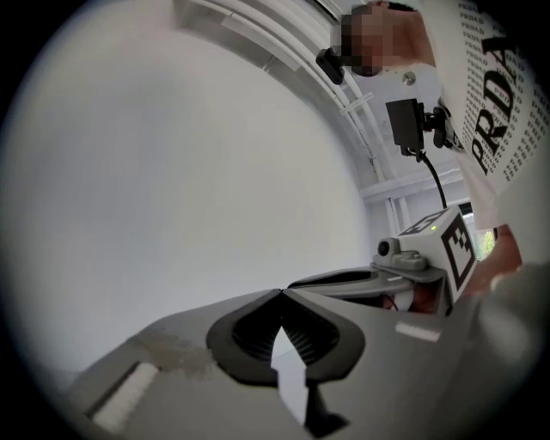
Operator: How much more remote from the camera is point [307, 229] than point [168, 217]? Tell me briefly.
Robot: Roughly 35.3 cm farther from the camera.
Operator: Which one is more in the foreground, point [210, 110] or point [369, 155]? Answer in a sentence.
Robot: Point [210, 110] is in front.
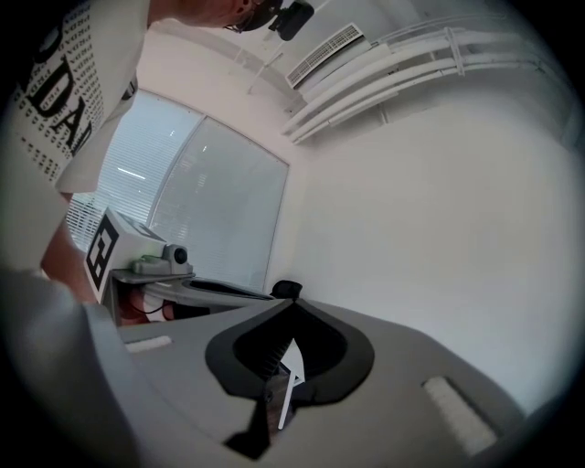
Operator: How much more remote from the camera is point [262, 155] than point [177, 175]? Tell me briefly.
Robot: Roughly 49.7 cm farther from the camera.
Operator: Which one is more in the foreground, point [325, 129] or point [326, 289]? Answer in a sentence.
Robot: Point [326, 289] is in front.
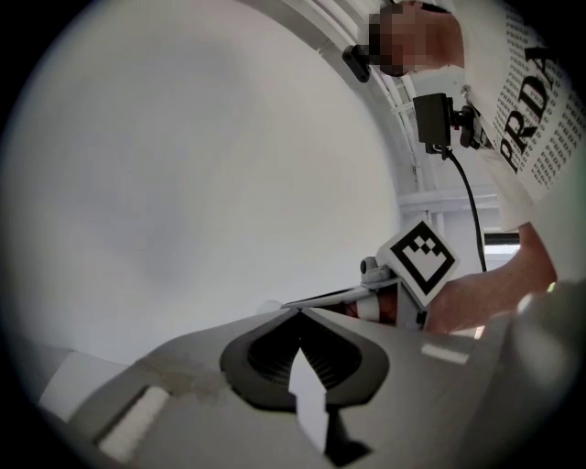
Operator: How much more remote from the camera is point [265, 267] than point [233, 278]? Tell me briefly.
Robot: Roughly 5.9 cm farther from the camera.
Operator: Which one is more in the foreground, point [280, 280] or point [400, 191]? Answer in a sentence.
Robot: Point [280, 280] is in front.
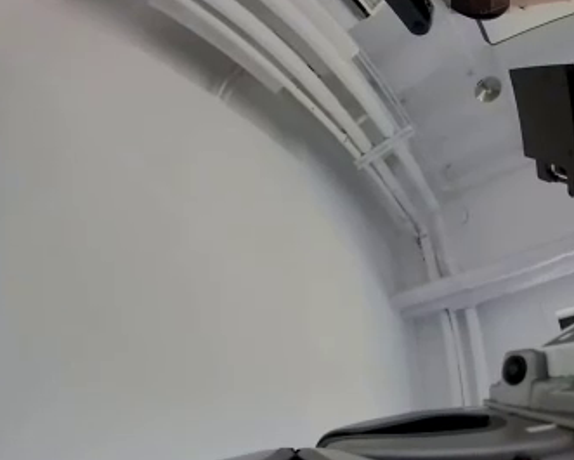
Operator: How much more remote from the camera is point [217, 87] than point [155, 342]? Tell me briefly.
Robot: Roughly 80.7 cm farther from the camera.
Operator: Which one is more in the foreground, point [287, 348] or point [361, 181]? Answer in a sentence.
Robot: Point [287, 348] is in front.
